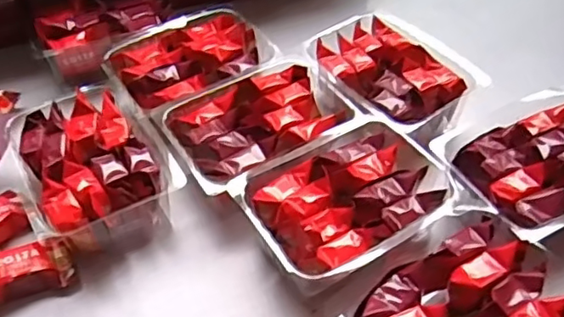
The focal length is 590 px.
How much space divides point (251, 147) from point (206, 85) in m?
0.072

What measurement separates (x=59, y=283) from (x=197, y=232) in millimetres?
90

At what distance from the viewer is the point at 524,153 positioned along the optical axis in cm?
36.7

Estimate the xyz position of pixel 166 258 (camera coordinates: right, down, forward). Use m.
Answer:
(-0.074, 0.064, 0.381)

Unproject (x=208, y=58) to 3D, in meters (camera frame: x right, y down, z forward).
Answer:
(-0.054, -0.073, 0.432)

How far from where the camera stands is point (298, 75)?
0.425 m

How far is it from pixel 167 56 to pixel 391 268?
231 millimetres

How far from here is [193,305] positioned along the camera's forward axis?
357 millimetres

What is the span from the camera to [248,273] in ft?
1.215

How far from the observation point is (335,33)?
455mm

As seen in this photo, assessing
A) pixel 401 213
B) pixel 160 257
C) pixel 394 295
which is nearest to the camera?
pixel 394 295

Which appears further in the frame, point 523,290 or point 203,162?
point 203,162

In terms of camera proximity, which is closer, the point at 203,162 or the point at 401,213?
the point at 401,213

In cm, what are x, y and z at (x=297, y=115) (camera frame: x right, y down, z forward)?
(1.1, -2.9, 39.8)

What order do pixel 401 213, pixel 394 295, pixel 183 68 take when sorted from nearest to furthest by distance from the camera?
pixel 394 295
pixel 401 213
pixel 183 68

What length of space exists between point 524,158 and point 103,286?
272mm

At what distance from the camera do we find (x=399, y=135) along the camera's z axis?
0.383m

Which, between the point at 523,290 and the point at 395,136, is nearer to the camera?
the point at 523,290

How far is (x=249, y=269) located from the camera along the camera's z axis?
1.222 feet

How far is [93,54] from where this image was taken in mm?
462

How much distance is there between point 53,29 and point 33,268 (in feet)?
0.656

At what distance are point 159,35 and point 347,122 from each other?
0.551ft

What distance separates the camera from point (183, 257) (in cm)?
38.2
